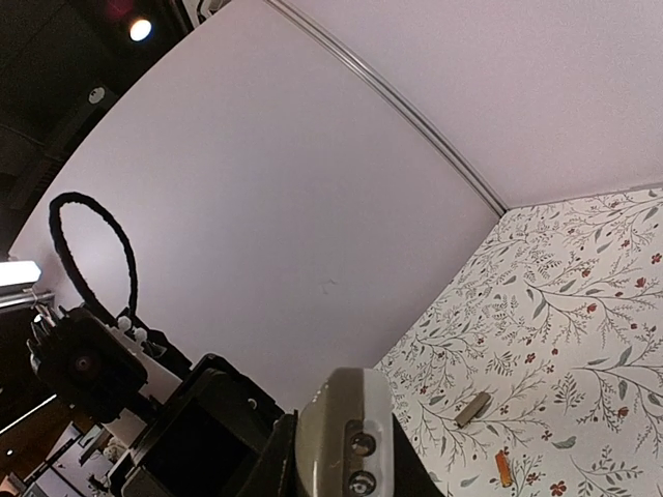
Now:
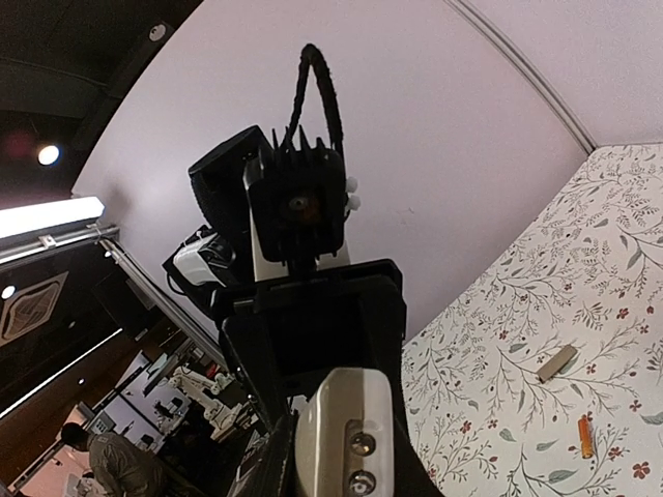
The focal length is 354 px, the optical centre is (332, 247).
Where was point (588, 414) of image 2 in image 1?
[505, 449]
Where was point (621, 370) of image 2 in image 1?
[531, 407]
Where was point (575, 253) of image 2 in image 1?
[486, 309]
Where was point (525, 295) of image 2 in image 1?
[442, 352]
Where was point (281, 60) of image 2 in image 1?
[212, 138]
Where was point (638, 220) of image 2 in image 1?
[543, 273]
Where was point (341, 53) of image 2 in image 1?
[267, 132]
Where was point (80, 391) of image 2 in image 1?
[9, 462]
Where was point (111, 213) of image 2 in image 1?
[47, 279]
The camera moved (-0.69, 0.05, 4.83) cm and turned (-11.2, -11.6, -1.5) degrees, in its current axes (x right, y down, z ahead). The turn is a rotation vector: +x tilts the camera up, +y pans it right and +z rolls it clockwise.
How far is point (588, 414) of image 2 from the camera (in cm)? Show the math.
Match in image 1: (505, 449)
Lens distortion: too large to triangulate
Depth by eye ≈ 26.6 cm
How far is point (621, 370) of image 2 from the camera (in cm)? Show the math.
Match in image 1: (531, 407)
Lens distortion: too large to triangulate
Depth by eye ≈ 26.7 cm
